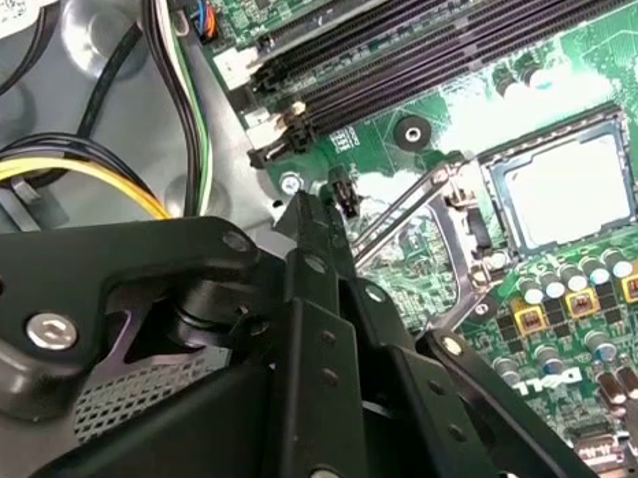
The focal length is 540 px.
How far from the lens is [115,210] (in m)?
0.211

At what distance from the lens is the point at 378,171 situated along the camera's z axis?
0.188 meters

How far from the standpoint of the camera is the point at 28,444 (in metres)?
0.064

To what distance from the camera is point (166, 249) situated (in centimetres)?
9.8

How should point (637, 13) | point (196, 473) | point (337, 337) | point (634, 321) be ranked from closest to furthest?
point (196, 473) → point (337, 337) → point (637, 13) → point (634, 321)

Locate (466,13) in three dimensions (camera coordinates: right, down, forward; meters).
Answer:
(0.041, -0.064, 0.160)

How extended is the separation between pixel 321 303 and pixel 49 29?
8.2 cm

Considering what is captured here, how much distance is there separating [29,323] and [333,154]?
13.1 cm

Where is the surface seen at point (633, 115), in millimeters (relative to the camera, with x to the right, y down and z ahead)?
(97, -38, 177)

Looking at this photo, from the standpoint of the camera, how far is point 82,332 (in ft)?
0.234

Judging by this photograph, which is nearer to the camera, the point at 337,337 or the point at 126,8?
the point at 337,337

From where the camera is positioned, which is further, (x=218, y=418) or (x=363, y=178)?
(x=363, y=178)

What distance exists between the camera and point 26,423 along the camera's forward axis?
6.7 cm

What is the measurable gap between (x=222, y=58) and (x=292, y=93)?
0.025 meters

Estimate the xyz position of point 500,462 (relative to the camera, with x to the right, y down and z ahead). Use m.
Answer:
(0.034, 0.043, 0.104)

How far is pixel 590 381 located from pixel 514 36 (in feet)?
0.476

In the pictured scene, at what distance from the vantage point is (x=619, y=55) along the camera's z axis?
0.552ft

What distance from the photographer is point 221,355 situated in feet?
0.363

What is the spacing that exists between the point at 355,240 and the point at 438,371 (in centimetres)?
10.2

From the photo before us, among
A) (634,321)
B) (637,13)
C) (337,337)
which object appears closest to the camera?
(337,337)

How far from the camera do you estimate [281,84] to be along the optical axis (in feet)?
0.546

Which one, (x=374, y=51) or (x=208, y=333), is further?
(x=374, y=51)
